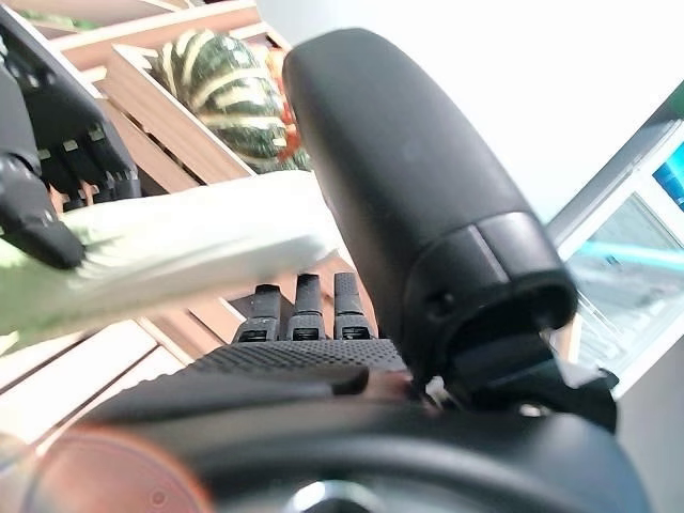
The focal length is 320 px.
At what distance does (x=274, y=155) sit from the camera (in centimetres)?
40.4

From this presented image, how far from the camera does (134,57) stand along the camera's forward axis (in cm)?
36.4

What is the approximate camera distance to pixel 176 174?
0.386 meters

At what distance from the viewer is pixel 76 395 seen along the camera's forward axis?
35.0 centimetres

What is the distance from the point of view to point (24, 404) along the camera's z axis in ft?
1.064

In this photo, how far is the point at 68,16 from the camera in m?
0.436

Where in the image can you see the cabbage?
[183, 251]
